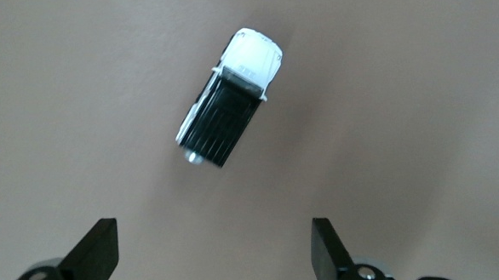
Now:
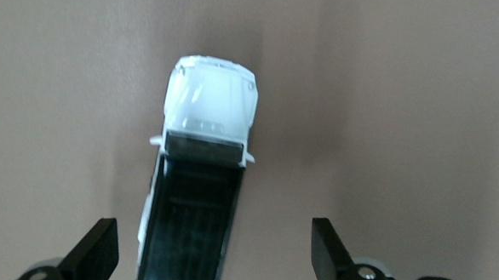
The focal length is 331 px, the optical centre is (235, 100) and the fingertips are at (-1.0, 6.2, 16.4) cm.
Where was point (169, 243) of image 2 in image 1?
[205, 127]
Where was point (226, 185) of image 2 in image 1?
[248, 106]
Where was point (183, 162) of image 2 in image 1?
[230, 84]
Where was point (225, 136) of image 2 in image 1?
[254, 81]
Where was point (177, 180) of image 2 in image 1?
[224, 92]
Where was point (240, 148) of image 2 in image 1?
[261, 91]
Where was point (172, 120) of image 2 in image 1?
[228, 61]
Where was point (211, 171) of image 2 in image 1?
[243, 93]
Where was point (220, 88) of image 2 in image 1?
[261, 53]
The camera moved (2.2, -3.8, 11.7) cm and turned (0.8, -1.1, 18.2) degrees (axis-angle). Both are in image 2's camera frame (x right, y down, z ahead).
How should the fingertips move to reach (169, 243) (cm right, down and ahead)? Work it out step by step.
Match in image 1: (205, 127)
Lens distortion: small
Without the rotation = (205, 127) rotated by (-0.8, 1.1, -18.2) degrees = (222, 139)
Disparity in y = 139 - 243 = -104 px
Pixels from centre = 139 - 100 = 39 px
Depth = (focal length * move down - pixels from centre * move ahead) / disparity = (331 * (-3.8) - 39 * 11.7) / (-104) = (-1257.8 - 456.3) / (-104) = -1714.1 / (-104) = 16.5 cm
Right of the camera = (x - centre x) * depth / focal length = (169 - 235) * 16.5 / 331 = -3.3 cm
Down from the camera = (y - centre y) * depth / focal length = (243 - 100) * 16.5 / 331 = 7.1 cm
Offset = (right, down, depth) - fingertips = (-3.3, 7.1, 16.5) - (-1.0, 6.2, 16.4) = (-2.3, 0.9, 0.1) cm
Between the fingers? maybe
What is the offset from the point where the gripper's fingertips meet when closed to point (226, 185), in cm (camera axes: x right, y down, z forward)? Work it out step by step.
Match in image 1: (248, 106)
Lens distortion: small
Without the rotation = (248, 106) rotated by (-0.8, 1.1, -18.2) degrees = (256, 105)
Disparity in y = 105 - 185 = -80 px
Pixels from centre = 105 - 100 = 5 px
Depth = (focal length * move down - pixels from centre * move ahead) / disparity = (331 * (-3.8) - 5 * 11.7) / (-80) = (-1257.8 - 58.5) / (-80) = -1316.3 / (-80) = 16.5 cm
Right of the camera = (x - centre x) * depth / focal length = (226 - 235) * 16.5 / 331 = -0.4 cm
Down from the camera = (y - centre y) * depth / focal length = (185 - 100) * 16.5 / 331 = 4.2 cm
Offset = (right, down, depth) - fingertips = (-0.4, 4.2, 16.5) - (-1.0, 6.2, 16.4) = (0.6, -2.0, 0.1) cm
Between the fingers? no
